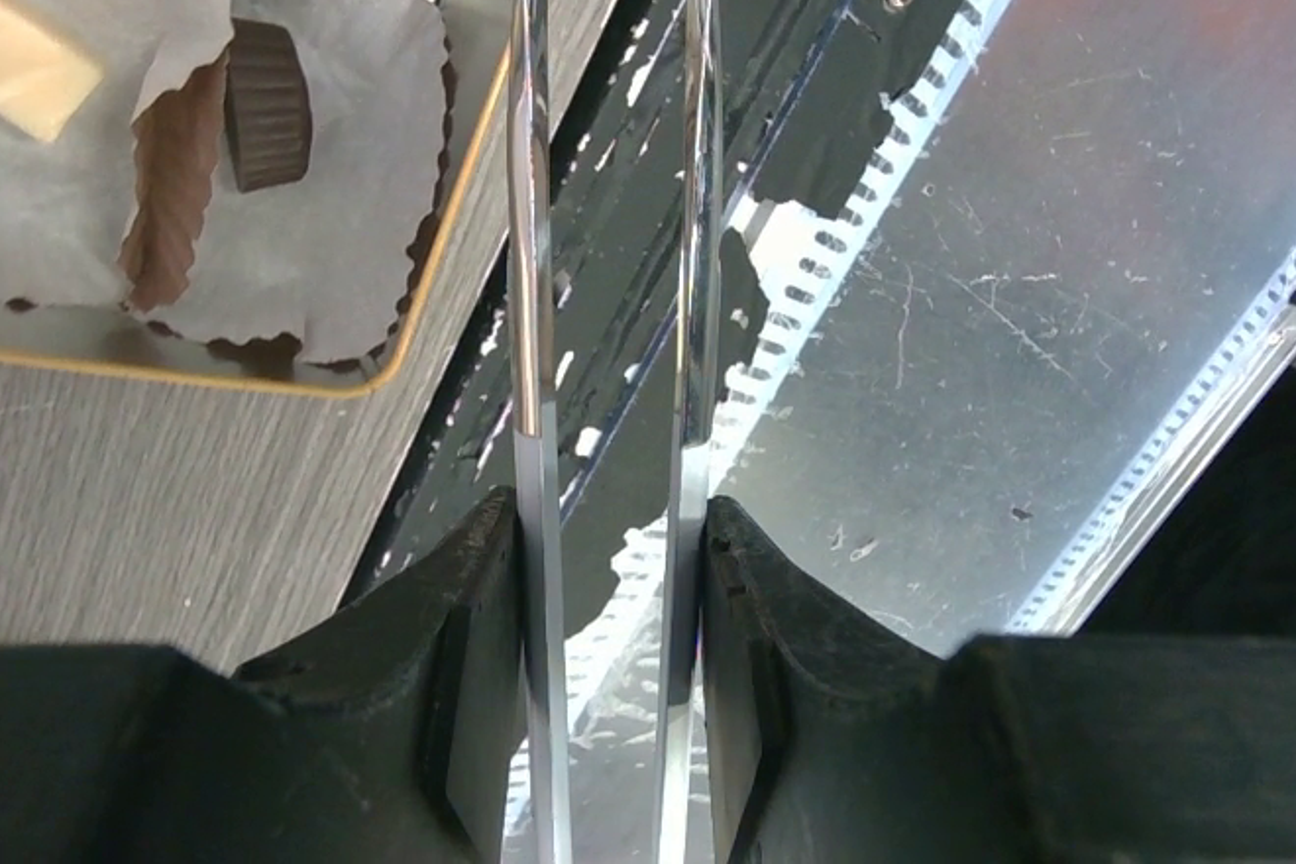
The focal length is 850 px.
1. Suppose a robot drags the white paper cups a little to the right. Relative to the image, is that away from the centre or toward the centre?
toward the centre
2. Which way should a virtual pan shift the view, left or right, so that the white paper cups drifts toward the centre?
left
